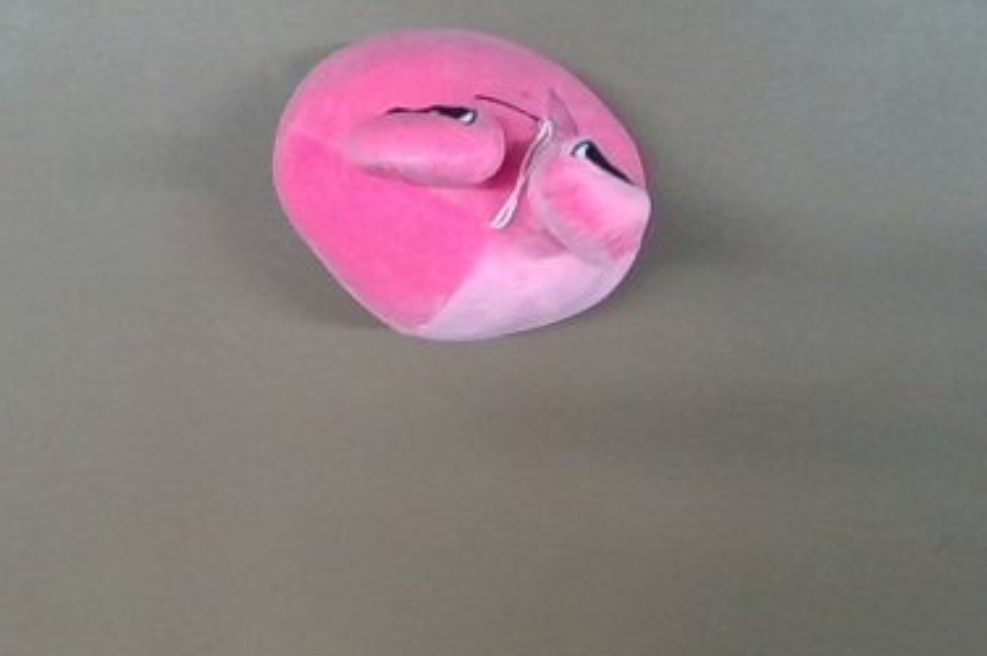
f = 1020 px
Q1. Teleop here, how wide is the pink toy so I can set the jaws?
a) 16.9 centimetres
b) 27.8 centimetres
A1. a

